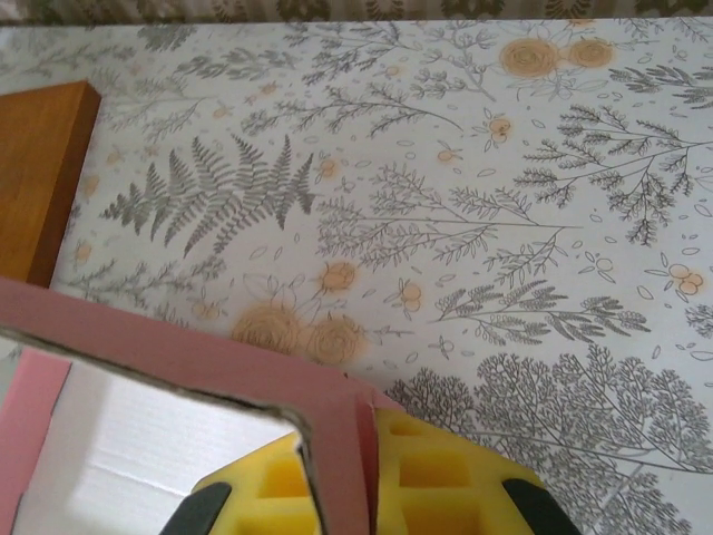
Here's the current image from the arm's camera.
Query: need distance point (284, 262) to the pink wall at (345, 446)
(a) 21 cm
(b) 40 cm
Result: a
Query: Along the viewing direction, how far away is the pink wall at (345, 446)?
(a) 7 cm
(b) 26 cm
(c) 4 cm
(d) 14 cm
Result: a
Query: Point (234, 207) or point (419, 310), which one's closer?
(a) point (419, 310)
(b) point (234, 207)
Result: a
